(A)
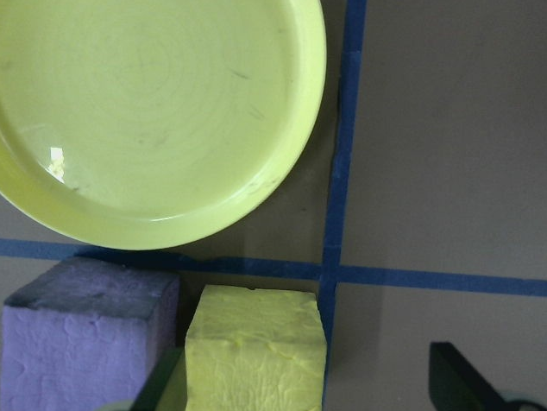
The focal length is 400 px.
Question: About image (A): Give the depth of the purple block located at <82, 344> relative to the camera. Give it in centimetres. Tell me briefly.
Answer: Around 16.8 centimetres.

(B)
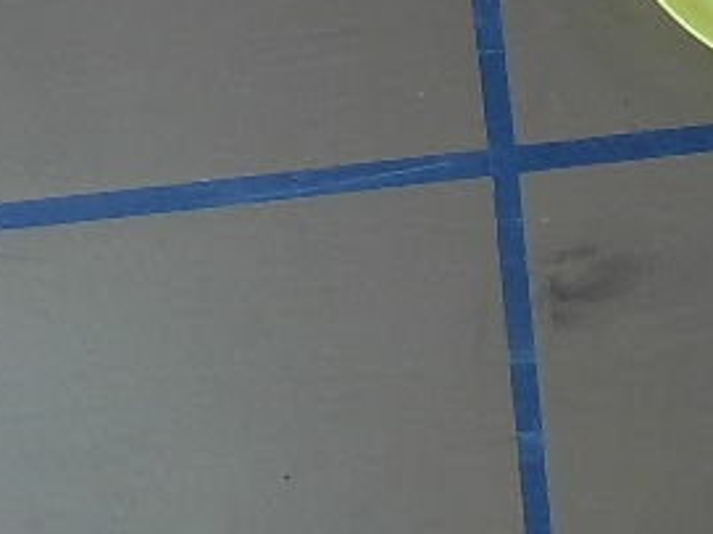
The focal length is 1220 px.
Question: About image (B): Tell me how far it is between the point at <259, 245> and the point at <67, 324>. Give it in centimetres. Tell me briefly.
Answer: About 7.8 centimetres apart.

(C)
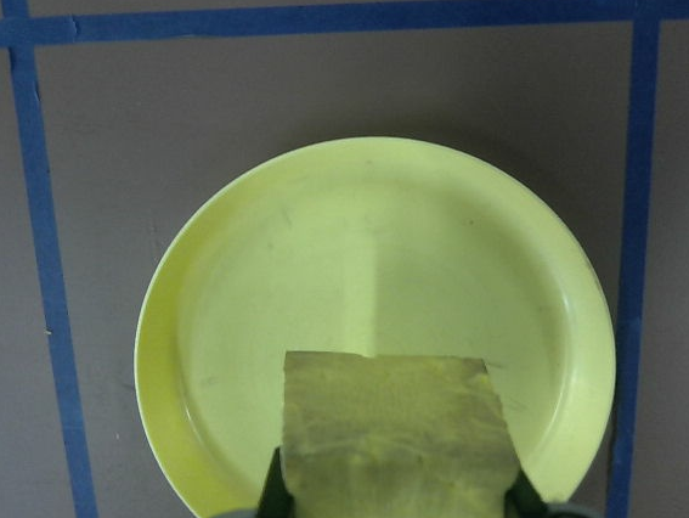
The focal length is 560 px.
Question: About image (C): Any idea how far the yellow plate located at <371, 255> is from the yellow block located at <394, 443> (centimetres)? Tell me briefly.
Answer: That's roughly 10.2 centimetres.

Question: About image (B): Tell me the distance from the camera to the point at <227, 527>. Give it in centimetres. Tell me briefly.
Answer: About 46.6 centimetres.

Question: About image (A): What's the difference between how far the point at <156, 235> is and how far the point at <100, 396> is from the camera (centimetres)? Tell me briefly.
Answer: Just about 3.3 centimetres.

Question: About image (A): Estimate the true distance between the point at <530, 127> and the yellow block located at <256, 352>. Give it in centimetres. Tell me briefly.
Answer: About 18.2 centimetres apart.

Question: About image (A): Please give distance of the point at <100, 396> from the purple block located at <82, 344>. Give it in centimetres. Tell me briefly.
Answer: Straight line: 2.5 centimetres.

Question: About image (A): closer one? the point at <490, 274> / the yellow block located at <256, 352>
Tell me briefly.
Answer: That would be the yellow block located at <256, 352>.

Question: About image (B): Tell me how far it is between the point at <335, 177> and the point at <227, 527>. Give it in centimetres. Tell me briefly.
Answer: Just about 13.9 centimetres.

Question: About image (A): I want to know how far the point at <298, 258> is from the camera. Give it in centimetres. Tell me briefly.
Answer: Roughly 22.3 centimetres.

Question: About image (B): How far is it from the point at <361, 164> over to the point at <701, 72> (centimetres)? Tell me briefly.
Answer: ~12.7 centimetres

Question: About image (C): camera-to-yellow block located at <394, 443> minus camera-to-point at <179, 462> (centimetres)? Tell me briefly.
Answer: Approximately -9.6 centimetres.

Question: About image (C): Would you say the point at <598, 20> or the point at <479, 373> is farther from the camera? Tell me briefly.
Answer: It's the point at <598, 20>.

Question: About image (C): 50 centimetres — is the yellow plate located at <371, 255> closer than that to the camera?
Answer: Yes

